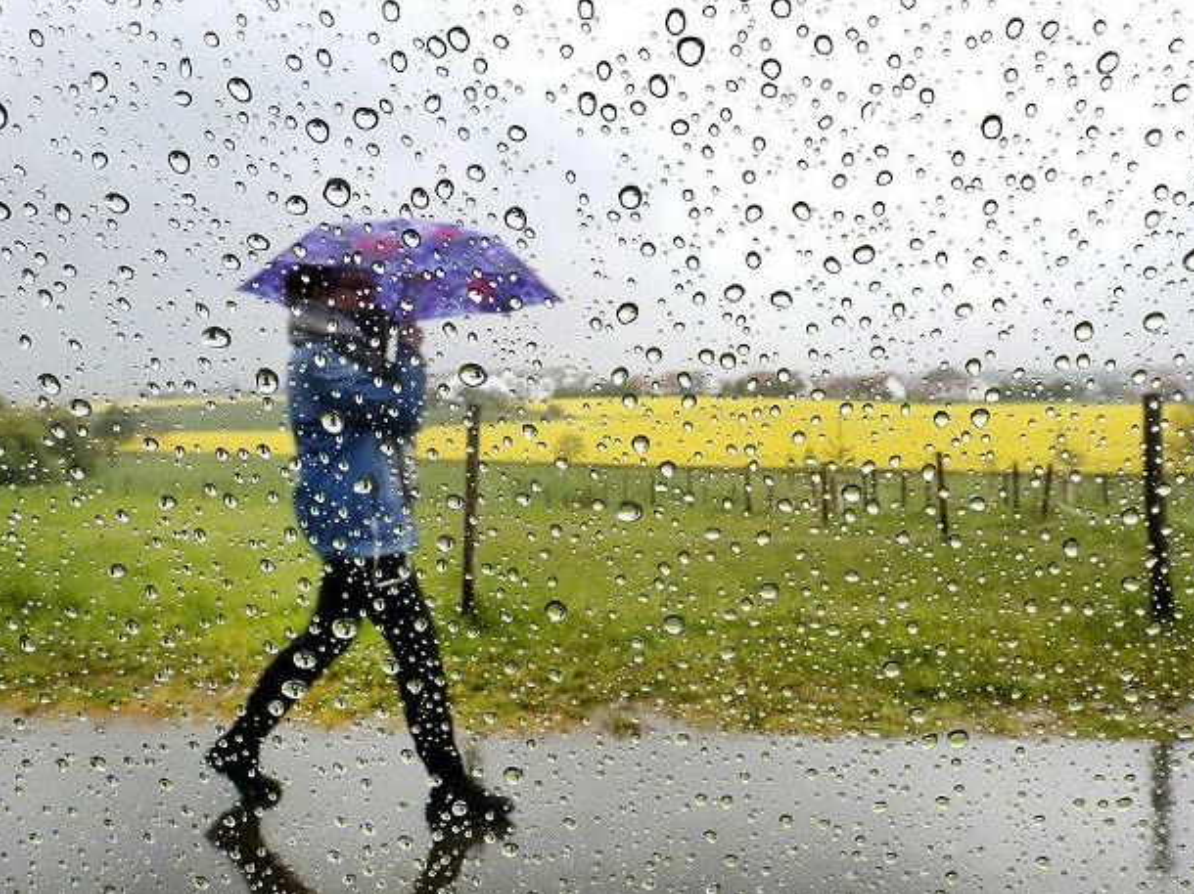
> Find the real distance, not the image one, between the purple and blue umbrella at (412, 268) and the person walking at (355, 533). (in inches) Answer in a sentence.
The actual distance between the purple and blue umbrella at (412, 268) and the person walking at (355, 533) is close to 32.5 in.
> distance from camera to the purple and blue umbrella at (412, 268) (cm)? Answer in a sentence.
The purple and blue umbrella at (412, 268) has a depth from the camera of 283.9 cm.
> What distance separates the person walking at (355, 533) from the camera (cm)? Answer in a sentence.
The camera is separated from the person walking at (355, 533) by 299.1 cm.
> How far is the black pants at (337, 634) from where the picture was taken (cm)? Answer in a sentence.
In camera coordinates, the black pants at (337, 634) has a depth of 303.7 cm.
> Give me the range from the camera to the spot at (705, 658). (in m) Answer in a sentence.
The camera sees the spot at (705, 658) at a depth of 3.091 m.
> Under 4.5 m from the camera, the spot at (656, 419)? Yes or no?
Yes.
